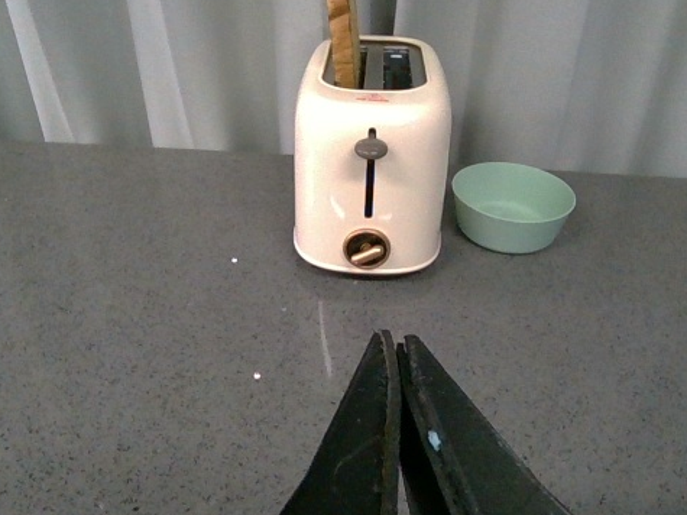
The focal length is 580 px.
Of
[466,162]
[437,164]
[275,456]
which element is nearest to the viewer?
[275,456]

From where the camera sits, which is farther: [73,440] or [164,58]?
[164,58]

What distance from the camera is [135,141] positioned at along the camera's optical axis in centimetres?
77.3

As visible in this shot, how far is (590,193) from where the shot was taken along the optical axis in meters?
0.680

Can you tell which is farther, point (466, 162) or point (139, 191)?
point (466, 162)

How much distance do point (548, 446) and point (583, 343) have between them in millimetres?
114

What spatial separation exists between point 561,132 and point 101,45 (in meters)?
0.569

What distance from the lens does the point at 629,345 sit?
0.460 m

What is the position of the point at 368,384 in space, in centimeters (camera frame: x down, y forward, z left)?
(1.8, 8.4, -0.4)

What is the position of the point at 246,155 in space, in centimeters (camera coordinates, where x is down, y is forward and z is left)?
(-13.4, 75.3, 12.7)

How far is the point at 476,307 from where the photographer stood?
496mm

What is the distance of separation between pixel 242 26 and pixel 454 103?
26.9 cm

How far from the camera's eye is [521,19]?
2.022ft

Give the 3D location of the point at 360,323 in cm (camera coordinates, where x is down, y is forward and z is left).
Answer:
(5.3, 47.5, -1.4)

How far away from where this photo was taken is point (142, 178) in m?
0.692

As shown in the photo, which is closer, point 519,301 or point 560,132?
point 519,301

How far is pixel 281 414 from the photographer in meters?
0.396

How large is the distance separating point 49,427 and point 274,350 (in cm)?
16.1

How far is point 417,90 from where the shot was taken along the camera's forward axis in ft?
1.500

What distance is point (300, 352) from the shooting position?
447 mm

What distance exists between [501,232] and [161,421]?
0.336 metres

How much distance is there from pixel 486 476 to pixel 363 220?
407mm

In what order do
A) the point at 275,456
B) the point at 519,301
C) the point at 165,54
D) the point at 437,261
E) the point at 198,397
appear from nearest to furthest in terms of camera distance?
1. the point at 275,456
2. the point at 198,397
3. the point at 519,301
4. the point at 437,261
5. the point at 165,54
